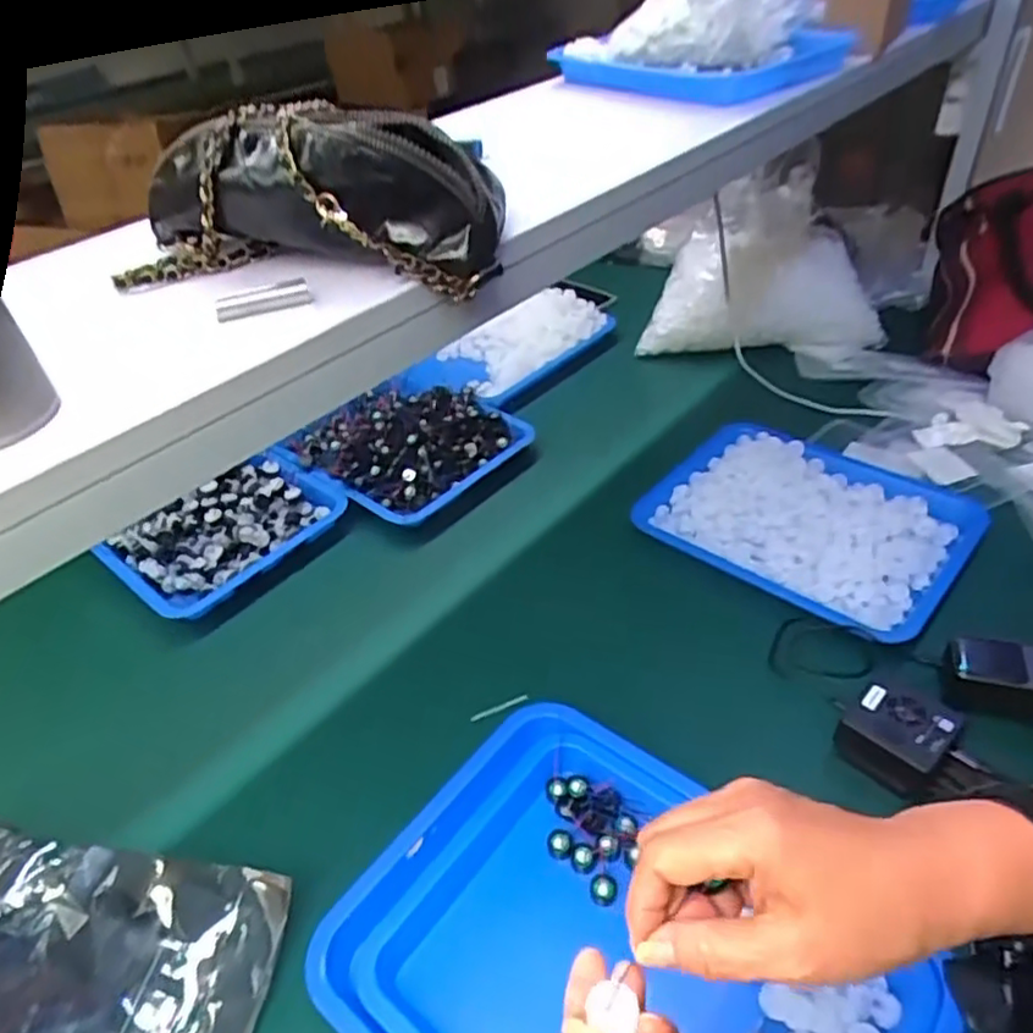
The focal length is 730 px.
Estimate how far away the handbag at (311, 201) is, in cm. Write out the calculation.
Edge pixels: (147, 196), (506, 206)
Actual span ≈ 21.5 cm
Span in the image = sqrt((506 - 147)^2 + (206 - 196)^2) = 359 px
Depth = focal length * actual span / span in the image = 730 * 21.5 / 359 = 43.7 cm
